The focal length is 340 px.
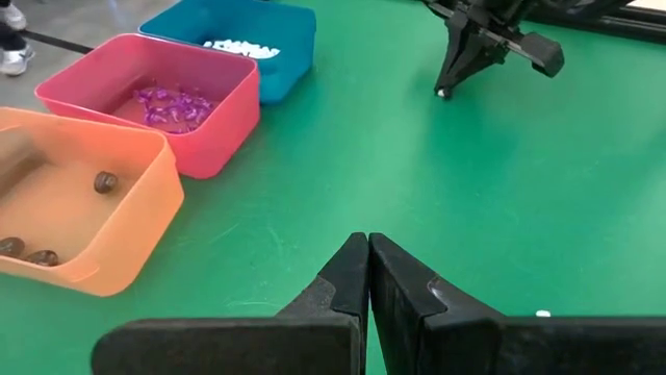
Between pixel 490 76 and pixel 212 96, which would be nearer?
pixel 212 96

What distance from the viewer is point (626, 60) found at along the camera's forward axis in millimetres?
558

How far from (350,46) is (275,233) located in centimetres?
40.1

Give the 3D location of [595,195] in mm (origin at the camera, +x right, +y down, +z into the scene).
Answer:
(277, 8, 357)

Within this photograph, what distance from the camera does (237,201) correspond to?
348 millimetres

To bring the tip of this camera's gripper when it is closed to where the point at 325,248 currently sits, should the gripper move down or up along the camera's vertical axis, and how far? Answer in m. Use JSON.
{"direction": "down", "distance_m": 0.037}

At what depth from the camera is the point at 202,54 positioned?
0.381 m

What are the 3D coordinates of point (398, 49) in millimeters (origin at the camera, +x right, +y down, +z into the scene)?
(106, -241, 585)

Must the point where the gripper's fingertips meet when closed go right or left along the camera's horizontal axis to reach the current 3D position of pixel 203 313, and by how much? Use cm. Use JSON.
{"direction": "left", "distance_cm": 12.1}

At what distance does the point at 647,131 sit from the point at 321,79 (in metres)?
0.443

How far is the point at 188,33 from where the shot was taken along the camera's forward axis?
18.33 inches

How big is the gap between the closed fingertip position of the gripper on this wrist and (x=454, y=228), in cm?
24.5

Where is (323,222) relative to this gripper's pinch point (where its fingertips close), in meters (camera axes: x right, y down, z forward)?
(-0.024, 0.015, 0.224)

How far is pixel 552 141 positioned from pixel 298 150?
31.9cm

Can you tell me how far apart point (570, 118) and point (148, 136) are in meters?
0.514

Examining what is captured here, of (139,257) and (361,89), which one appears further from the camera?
(361,89)

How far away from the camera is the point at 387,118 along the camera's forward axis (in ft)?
1.486

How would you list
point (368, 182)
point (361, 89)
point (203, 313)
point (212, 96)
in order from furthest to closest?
point (361, 89), point (212, 96), point (368, 182), point (203, 313)

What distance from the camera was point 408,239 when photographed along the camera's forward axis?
0.321 m

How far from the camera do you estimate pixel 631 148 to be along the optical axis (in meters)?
0.409

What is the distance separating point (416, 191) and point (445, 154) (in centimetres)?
7.4

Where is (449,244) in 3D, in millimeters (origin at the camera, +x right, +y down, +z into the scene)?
(106, 53, 318)

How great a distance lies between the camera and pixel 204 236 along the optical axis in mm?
320

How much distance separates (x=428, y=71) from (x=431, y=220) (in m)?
0.300

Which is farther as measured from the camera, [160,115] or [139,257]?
[160,115]

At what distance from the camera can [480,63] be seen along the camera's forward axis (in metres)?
0.411

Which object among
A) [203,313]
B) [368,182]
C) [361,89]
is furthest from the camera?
[361,89]
